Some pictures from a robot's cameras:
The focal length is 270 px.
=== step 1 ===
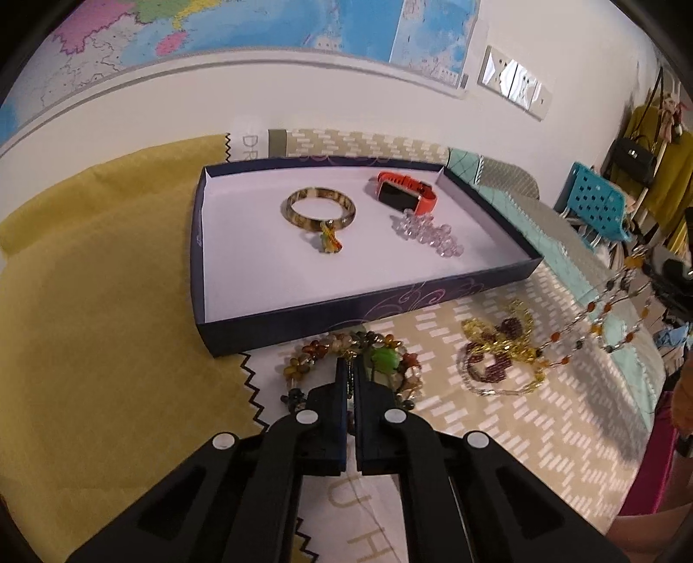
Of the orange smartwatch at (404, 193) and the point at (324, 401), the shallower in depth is the point at (324, 401).
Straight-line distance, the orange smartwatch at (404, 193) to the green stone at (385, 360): 17.4 cm.
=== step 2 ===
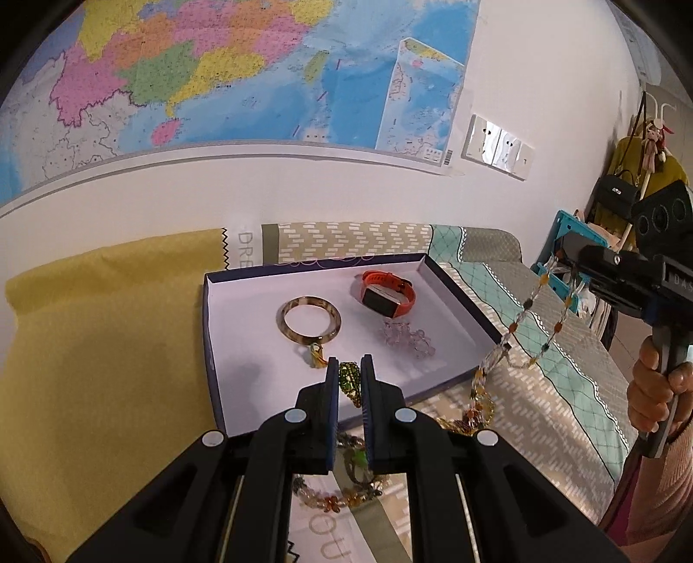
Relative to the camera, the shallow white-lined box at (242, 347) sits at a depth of 23.1 cm.
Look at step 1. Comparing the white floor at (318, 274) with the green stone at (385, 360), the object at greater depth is the white floor.
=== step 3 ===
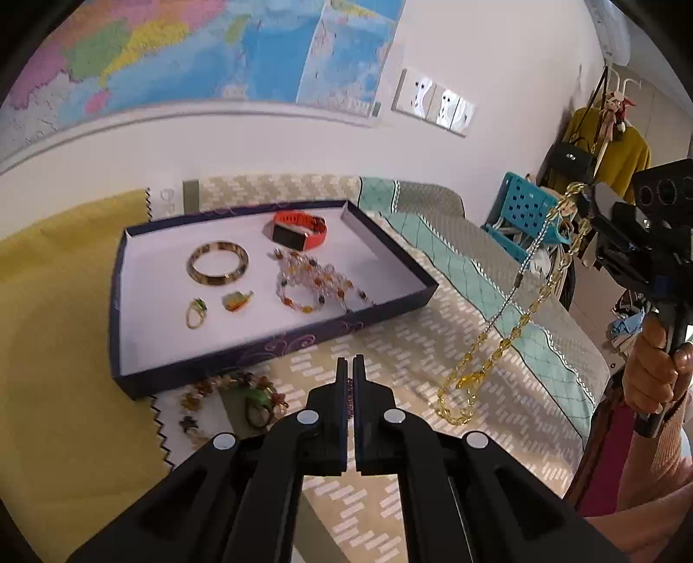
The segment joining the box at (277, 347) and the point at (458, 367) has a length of 16.7 cm.
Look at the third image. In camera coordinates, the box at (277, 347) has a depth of 18.3 cm.
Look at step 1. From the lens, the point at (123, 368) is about 10.9 cm away.
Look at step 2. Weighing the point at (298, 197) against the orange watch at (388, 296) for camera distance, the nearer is the orange watch at (388, 296).
